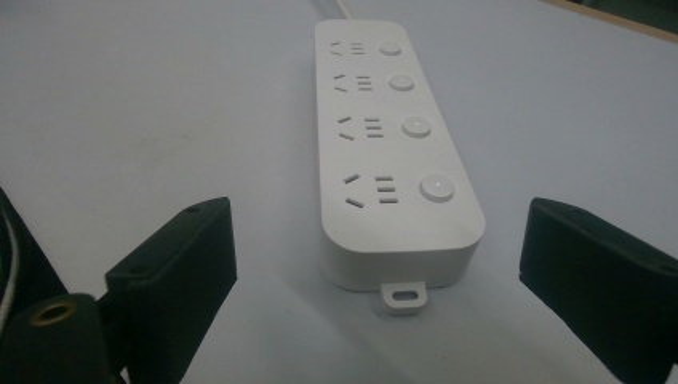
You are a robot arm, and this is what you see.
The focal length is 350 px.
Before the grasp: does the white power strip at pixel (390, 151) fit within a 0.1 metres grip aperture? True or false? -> True.
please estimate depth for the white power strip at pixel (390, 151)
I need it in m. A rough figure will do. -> 0.16 metres.
